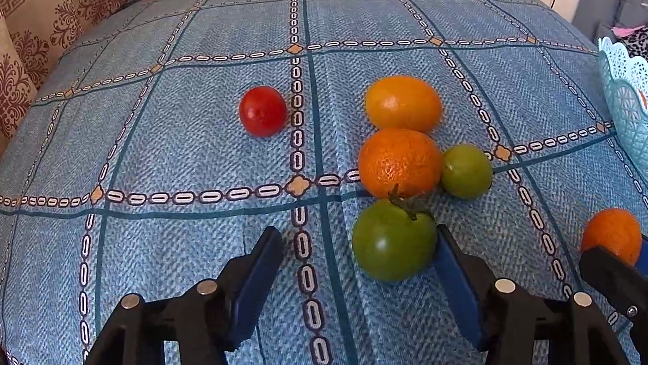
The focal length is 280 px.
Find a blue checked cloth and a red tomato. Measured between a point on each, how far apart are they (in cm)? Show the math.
Blue checked cloth: pixel (132, 180), depth ≈ 12.9 cm
Red tomato: pixel (262, 109), depth ≈ 14.8 cm
Difference across the image ≈ 9.0 cm
Depth difference = 14.8 - 12.9 = 1.9 cm
Distance = √(difference across the image² + depth difference²) = √(9.0² + 1.9²) = 9.2 cm
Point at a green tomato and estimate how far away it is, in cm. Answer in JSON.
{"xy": [393, 244], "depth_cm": 9.7}
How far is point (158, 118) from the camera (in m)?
0.159
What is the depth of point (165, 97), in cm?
17.2
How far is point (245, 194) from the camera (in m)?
0.136
